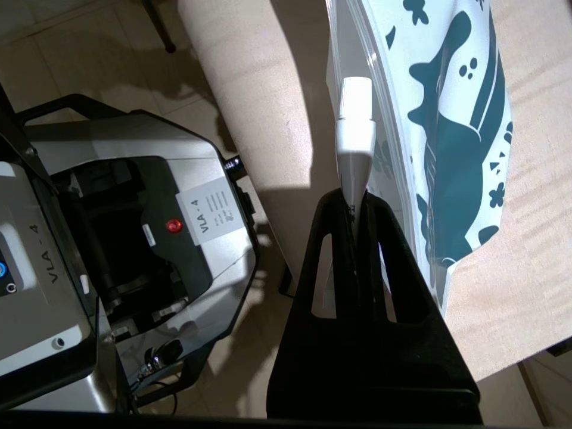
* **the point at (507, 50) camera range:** 0.213 m
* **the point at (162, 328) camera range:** 0.732 m
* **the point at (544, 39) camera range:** 0.212 m
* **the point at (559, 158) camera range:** 0.213 m
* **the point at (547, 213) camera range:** 0.213 m
